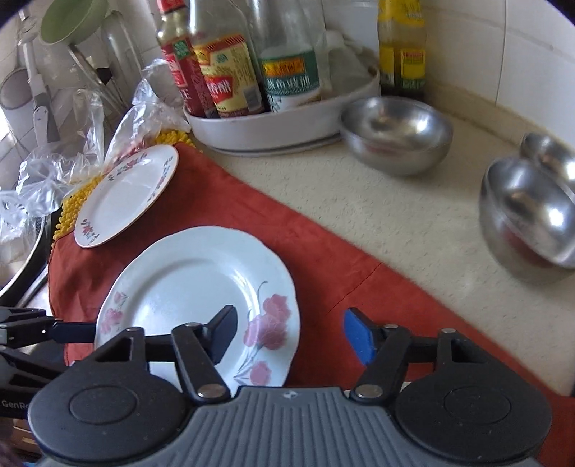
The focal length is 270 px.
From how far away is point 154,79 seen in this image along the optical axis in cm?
29.8

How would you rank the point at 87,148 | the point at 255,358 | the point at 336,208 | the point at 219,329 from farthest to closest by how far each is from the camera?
the point at 87,148, the point at 336,208, the point at 255,358, the point at 219,329

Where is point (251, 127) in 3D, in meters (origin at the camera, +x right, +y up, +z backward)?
(-0.042, 0.130, -0.267)

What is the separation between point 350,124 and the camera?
0.248 m

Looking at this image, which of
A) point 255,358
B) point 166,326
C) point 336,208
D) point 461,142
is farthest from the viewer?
point 461,142

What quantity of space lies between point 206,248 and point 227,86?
0.570 ft

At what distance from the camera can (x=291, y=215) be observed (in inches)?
9.18

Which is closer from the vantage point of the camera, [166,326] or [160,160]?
[166,326]

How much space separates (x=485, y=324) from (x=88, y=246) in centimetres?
37.0

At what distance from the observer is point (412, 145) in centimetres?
23.5

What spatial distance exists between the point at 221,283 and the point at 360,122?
8.23 inches

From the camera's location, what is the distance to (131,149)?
32.2 cm

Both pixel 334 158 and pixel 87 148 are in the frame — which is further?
pixel 87 148

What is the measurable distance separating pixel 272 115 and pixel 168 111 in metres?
0.154

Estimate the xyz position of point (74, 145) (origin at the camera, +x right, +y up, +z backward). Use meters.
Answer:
(-0.437, 0.209, -0.379)

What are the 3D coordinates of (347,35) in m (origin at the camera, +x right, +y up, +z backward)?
(0.102, 0.381, -0.358)

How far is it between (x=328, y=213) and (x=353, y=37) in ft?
1.210

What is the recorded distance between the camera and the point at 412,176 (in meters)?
0.244

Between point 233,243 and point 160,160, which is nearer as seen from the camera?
point 233,243

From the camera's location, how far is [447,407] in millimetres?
45

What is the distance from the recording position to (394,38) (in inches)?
9.61

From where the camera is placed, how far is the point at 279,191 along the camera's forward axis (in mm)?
262

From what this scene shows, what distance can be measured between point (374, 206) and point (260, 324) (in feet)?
0.464
